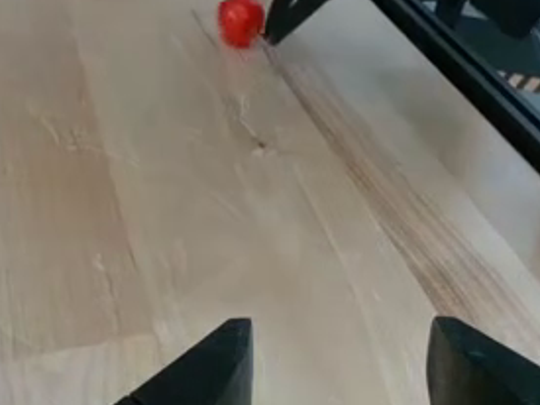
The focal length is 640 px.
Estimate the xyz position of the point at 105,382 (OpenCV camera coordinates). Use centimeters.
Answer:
(-4.7, 5.1, 17.9)

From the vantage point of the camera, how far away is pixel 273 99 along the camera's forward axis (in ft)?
1.003

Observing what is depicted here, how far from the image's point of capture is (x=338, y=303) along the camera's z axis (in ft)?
0.698

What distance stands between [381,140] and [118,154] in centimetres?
11.7

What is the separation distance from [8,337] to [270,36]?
0.205 m

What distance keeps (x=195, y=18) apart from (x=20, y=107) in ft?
0.397

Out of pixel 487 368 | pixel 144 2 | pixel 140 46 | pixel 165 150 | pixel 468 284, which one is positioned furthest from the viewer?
pixel 144 2

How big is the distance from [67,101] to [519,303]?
203mm

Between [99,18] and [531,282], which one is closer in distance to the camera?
[531,282]

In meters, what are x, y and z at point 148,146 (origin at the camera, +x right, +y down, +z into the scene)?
(-0.050, -0.023, 0.264)

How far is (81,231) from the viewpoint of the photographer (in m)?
0.223

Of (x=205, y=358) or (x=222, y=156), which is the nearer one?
(x=205, y=358)

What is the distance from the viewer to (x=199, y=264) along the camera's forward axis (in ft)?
0.718

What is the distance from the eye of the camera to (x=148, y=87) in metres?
0.298

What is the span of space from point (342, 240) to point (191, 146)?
0.077m

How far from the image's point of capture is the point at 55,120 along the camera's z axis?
0.269 m

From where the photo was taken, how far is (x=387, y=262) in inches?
9.11

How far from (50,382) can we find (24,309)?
2.8cm

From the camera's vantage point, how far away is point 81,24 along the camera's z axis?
0.334 metres

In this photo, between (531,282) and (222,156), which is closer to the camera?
(531,282)

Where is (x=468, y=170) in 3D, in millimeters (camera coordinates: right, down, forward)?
(89, -14, 284)

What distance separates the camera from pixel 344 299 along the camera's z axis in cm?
21.5

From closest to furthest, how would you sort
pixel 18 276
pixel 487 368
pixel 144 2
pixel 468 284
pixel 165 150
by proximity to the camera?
pixel 487 368
pixel 18 276
pixel 468 284
pixel 165 150
pixel 144 2
